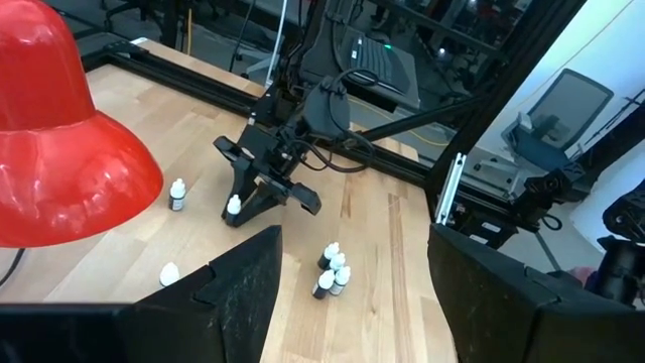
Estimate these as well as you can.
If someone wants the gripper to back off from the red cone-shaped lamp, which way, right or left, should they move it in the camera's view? right
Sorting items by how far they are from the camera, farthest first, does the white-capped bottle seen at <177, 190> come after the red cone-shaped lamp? no
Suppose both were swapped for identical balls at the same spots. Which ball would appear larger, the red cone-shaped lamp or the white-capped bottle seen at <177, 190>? the red cone-shaped lamp
